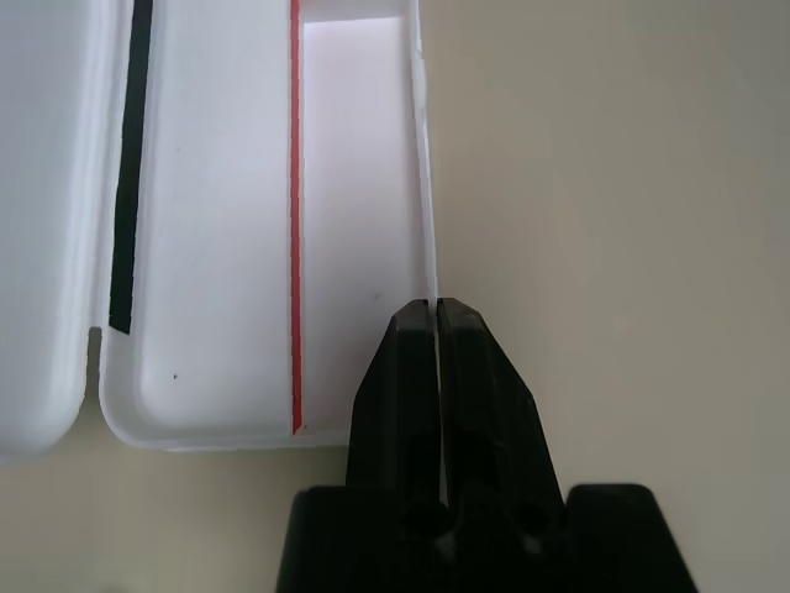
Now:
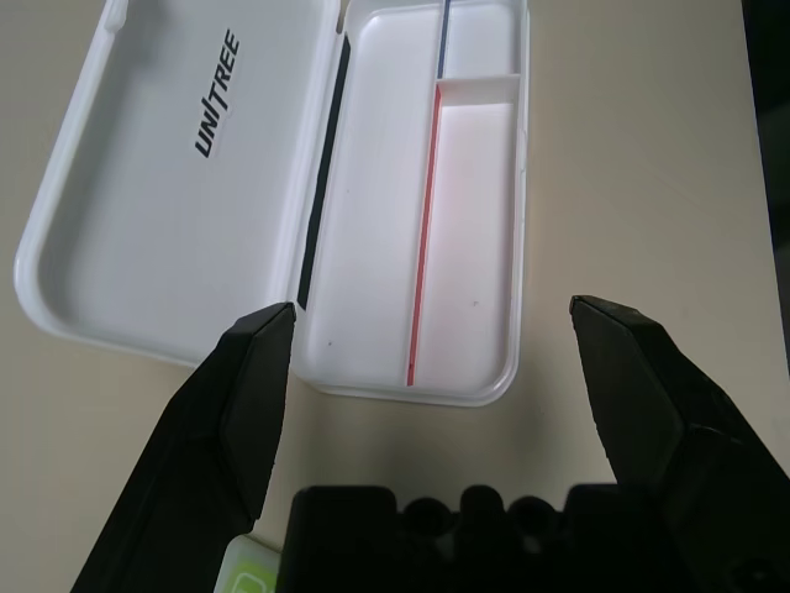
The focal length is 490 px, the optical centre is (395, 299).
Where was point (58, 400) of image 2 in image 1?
out of view
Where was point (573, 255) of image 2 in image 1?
[746, 280]
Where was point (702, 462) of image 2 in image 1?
on the gripper
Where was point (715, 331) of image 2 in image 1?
out of view
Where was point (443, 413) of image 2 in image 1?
hidden
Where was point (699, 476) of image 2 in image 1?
on the gripper
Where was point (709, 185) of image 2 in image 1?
out of view
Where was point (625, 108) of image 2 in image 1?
out of view
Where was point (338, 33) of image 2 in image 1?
out of view
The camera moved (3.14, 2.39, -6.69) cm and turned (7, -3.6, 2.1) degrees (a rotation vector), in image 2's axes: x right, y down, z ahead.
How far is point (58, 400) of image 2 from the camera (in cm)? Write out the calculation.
In image 1: out of view, so can't triangulate
Depth: about 20.2 cm
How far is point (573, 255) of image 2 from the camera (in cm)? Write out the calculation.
In image 1: (746, 280)
Lens distortion: small
With the camera's turn undone = (746, 280) rotated by (-7, 3.6, -2.1) degrees = (795, 326)
Parallax in x = 795 - 573 = 222 px
Pixels from centre = 795 - 395 = 400 px
Depth = (focal length * move right - pixels from centre * move ahead) / parallax = (490 * 3.14 - 400 * (-6.69)) / 222 = (1538.6 - (-2676)) / 222 = 4214.6 / 222 = 19.0 cm
